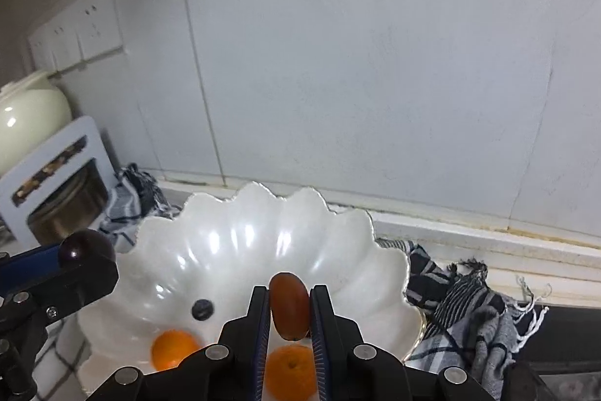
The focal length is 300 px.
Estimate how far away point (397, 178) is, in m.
0.29
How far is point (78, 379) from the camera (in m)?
0.22
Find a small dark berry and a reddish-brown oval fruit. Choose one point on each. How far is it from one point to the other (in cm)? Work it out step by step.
Small dark berry: at (203, 309), depth ≈ 26.8 cm
Reddish-brown oval fruit: at (289, 309), depth ≈ 11.5 cm
Gap in the image plane ≈ 9.8 cm
Depth gap = 26.8 - 11.5 = 15.3 cm
Distance = sqrt(gap in the image plane^2 + depth gap^2) = sqrt(9.8^2 + 15.3^2) = 18.2 cm
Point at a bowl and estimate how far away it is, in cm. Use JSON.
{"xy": [226, 238], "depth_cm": 31.8}
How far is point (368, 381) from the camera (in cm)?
7.0
